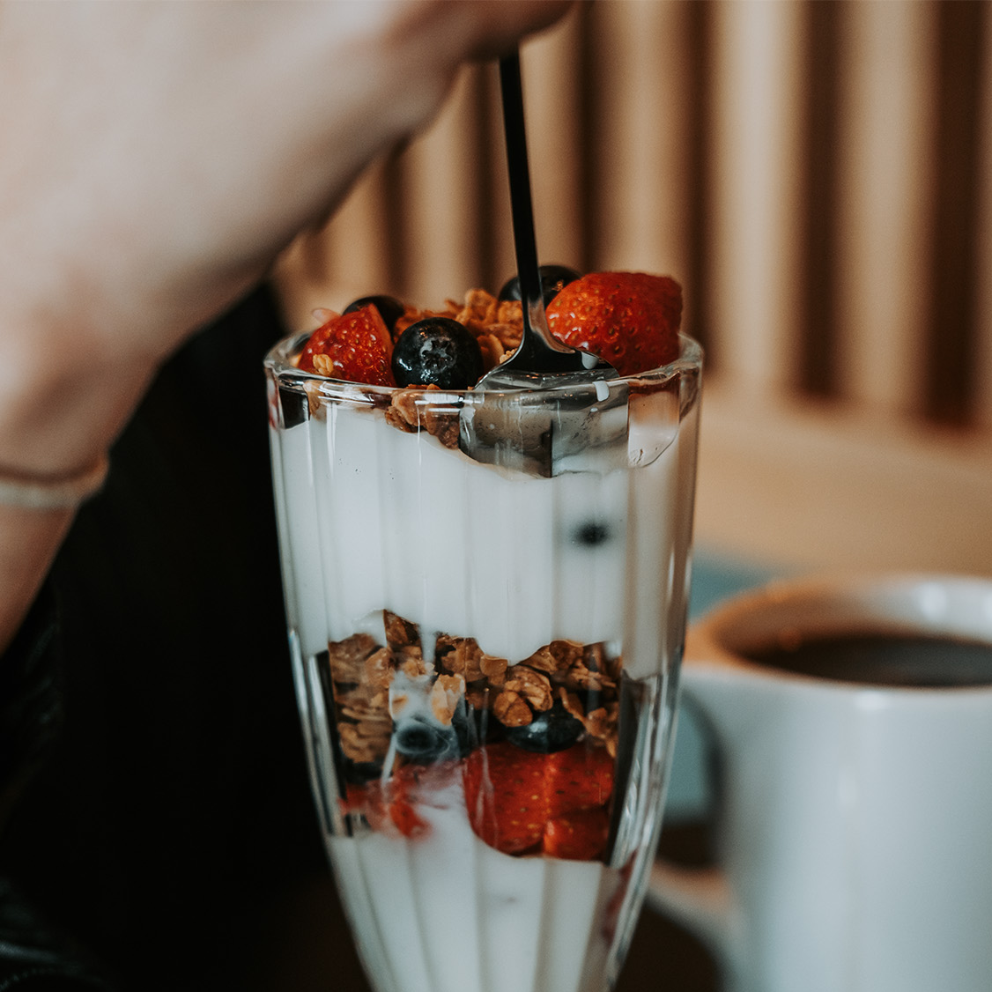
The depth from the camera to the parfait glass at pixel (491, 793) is 486 millimeters.
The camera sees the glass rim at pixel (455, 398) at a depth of 456 millimeters.
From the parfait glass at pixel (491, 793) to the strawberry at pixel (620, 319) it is 92 millimeters.
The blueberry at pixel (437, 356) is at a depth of 461 millimeters.
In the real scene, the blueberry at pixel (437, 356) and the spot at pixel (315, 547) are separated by 48 millimeters, point to point.
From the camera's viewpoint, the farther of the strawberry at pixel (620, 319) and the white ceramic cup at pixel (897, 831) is the white ceramic cup.
